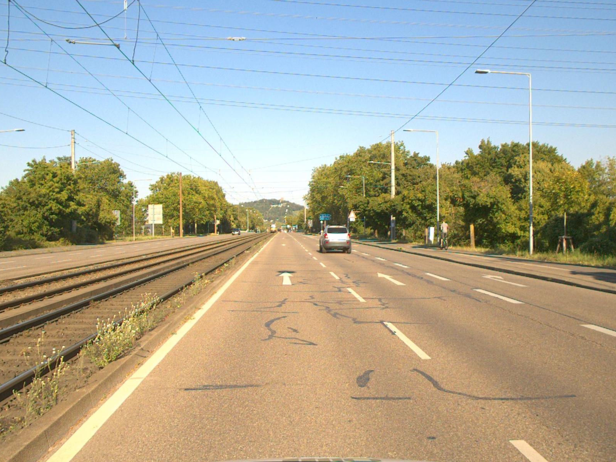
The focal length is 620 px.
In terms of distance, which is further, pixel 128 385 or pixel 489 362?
pixel 489 362

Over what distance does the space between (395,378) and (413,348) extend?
5.40ft

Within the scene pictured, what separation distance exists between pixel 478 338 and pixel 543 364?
1799mm

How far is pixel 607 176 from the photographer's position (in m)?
75.7

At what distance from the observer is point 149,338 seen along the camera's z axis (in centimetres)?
780

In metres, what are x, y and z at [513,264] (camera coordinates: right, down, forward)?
(7.92, 1.23, 24.07)

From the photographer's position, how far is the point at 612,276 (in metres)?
17.9

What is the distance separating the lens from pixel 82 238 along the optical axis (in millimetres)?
65093

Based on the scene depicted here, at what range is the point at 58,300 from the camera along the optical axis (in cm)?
1303

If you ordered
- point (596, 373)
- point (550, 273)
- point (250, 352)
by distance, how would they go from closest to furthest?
point (596, 373) < point (250, 352) < point (550, 273)

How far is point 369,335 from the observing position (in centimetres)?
900

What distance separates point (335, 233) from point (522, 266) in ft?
53.7

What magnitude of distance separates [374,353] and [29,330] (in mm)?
5690

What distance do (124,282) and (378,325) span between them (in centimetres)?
1082

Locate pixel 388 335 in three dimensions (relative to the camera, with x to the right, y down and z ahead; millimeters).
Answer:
(1153, 1420, 8895)

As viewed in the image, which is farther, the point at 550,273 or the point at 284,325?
the point at 550,273

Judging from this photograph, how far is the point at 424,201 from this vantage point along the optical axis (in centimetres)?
5126

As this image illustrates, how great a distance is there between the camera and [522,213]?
1527 inches

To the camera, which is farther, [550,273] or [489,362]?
[550,273]

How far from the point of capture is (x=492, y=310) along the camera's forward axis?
38.9ft

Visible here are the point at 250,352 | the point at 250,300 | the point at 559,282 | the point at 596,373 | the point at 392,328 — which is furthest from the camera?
the point at 559,282

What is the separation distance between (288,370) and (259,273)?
13948 mm

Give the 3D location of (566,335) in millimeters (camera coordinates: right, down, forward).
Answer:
(3773, 1449, 9119)
